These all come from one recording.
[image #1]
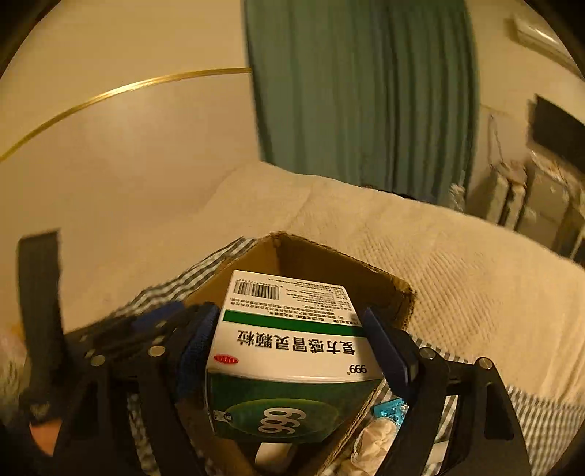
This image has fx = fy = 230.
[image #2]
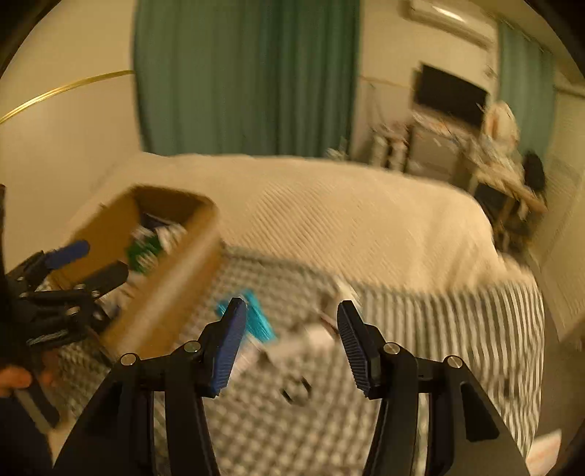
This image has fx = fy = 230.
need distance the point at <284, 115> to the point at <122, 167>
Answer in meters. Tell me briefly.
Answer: Looks like 1.81 m.
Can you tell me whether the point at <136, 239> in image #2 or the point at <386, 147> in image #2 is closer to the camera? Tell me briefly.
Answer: The point at <136, 239> in image #2, it seems.
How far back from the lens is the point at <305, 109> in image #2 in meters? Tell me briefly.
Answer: Looks like 1.97 m.
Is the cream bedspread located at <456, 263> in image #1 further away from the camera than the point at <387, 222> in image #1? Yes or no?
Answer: no
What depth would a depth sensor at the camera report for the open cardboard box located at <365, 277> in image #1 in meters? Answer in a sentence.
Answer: The open cardboard box located at <365, 277> in image #1 sits about 0.27 m away.
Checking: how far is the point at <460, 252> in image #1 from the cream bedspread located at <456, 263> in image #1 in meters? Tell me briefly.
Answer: Around 0.04 m.
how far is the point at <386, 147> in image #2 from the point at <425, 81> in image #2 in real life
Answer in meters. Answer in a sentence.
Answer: That's roughly 0.84 m.
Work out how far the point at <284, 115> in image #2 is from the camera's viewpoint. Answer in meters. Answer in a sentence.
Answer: I'd estimate 2.07 m.
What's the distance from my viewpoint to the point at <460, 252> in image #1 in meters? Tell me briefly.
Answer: About 0.37 m.
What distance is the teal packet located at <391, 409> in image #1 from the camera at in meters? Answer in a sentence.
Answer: I'd say 0.23 m.
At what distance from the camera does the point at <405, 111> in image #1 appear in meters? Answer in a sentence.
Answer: It's about 1.66 m away.
